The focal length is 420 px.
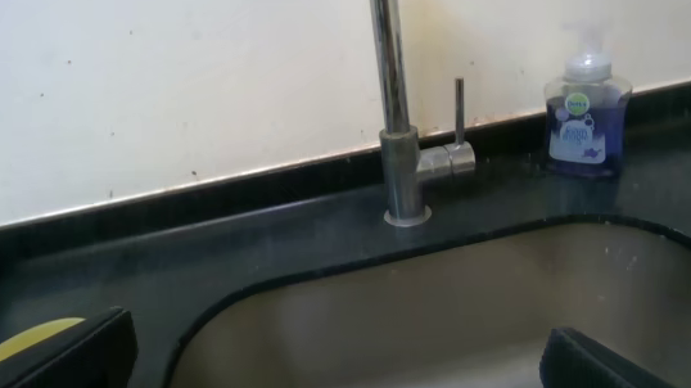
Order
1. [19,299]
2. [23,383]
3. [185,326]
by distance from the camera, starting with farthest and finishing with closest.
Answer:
[19,299] > [185,326] > [23,383]

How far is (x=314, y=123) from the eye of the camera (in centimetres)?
48.6

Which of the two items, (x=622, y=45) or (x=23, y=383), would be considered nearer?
(x=23, y=383)

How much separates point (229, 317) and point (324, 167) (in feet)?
0.67

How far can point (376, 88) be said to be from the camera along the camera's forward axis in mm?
480

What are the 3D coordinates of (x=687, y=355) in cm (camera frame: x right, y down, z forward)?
(27.5, 13.0, 34.1)

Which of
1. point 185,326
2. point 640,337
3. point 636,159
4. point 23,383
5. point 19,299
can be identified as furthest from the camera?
point 636,159

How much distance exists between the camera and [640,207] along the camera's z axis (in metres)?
0.40

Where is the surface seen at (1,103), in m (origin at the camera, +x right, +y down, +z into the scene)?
(-0.357, -0.094, 0.427)

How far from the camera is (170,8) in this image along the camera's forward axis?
0.41 metres

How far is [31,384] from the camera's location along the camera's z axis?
65 millimetres

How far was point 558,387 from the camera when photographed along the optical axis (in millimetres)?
93

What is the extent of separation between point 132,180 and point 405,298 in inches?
13.10

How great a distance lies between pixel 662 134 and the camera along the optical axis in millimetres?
523

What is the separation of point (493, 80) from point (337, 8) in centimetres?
20.6

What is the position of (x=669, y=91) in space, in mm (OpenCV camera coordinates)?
(412, -130, 538)

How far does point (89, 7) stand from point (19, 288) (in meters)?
0.30

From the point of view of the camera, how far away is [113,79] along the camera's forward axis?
0.43 meters

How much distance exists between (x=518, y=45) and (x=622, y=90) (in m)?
0.12

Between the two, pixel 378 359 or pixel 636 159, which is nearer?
pixel 378 359

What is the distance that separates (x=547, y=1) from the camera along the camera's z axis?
0.48 metres

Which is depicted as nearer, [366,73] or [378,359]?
[378,359]

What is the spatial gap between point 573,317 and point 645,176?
170 millimetres
